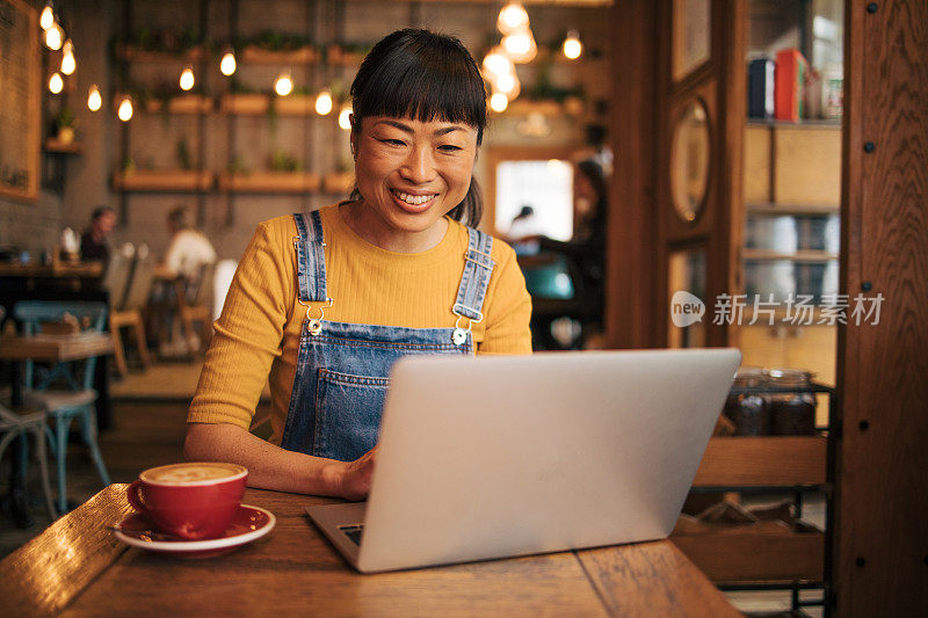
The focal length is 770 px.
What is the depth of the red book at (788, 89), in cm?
258.4
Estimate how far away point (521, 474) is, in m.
0.63
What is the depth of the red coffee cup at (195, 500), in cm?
67.3
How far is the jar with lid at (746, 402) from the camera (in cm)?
199.5
